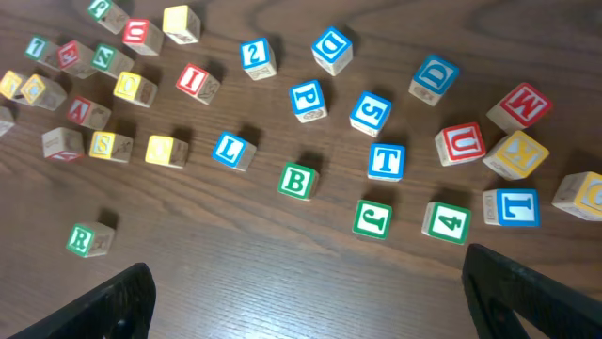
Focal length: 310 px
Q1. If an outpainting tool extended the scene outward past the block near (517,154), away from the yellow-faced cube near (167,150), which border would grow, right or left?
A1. right

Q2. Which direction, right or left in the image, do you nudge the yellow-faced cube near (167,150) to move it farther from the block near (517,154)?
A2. left

